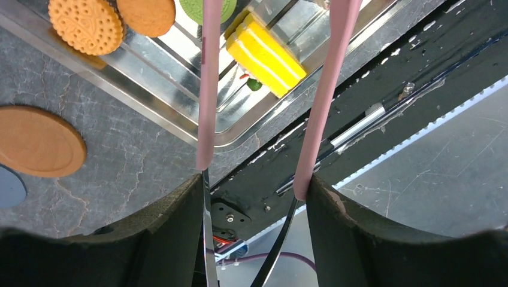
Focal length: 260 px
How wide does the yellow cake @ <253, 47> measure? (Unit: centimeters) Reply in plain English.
Width-wise, the yellow cake @ <253, 47> comes in at 3.3 centimeters.

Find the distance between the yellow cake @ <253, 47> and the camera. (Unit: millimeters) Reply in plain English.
The camera is separated from the yellow cake @ <253, 47> by 203 millimeters.

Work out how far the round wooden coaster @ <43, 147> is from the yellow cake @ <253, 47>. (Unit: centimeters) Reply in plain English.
The straight-line distance between the round wooden coaster @ <43, 147> and the yellow cake @ <253, 47> is 23.9 centimeters.

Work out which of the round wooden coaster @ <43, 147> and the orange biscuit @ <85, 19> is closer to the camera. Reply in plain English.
Depth-wise, of the round wooden coaster @ <43, 147> and the orange biscuit @ <85, 19>, the nearer is the orange biscuit.

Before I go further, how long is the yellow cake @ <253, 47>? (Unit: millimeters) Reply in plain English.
Along its longest axis, the yellow cake @ <253, 47> measures 67 millimeters.

